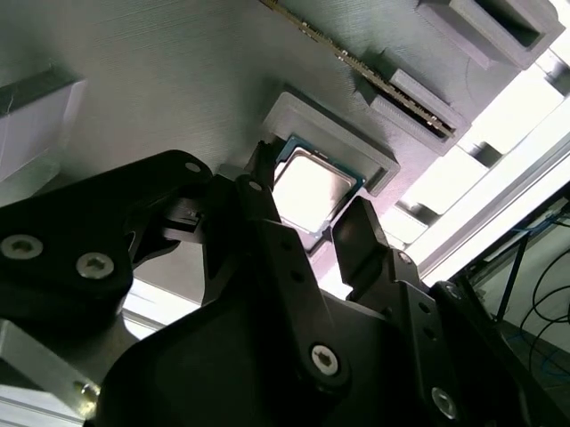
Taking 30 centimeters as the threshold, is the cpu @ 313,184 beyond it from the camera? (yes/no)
No
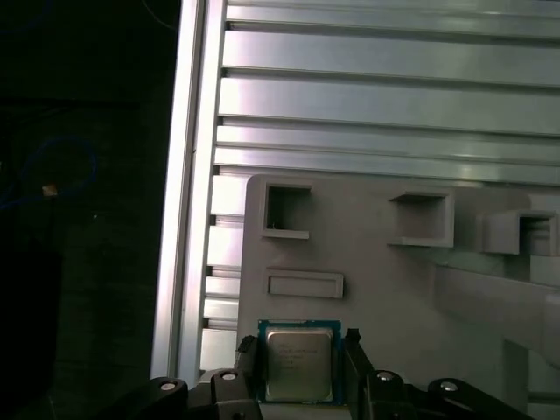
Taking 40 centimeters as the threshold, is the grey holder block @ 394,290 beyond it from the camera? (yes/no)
No
